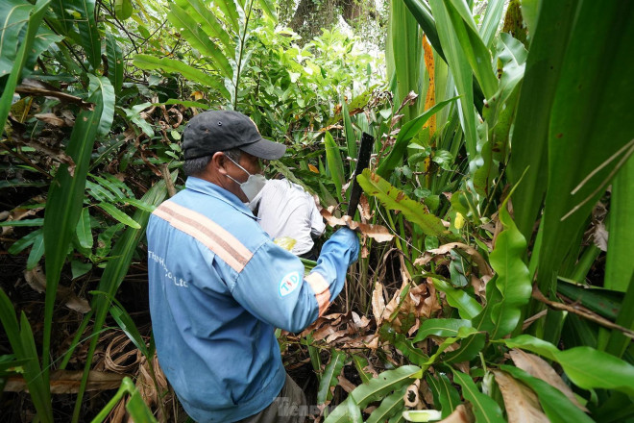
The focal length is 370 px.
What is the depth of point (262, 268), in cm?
80.3
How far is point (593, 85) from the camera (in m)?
0.413
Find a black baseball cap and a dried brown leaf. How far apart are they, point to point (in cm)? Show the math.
Black baseball cap: pixel (227, 136), depth ≈ 97.7 cm
Dried brown leaf: pixel (70, 382), depth ≈ 98.2 cm
Difference in the image plane ≈ 77.9 cm
Depth difference = 98.2 − 97.7 = 0.5 cm
Total distance = √(difference in the image plane² + depth difference²) = √(77.9² + 0.5²) = 77.9 cm
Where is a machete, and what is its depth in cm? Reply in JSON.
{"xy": [358, 170], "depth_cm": 86.8}
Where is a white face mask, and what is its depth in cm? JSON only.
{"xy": [250, 183], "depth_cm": 105.6}
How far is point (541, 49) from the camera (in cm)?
44.4
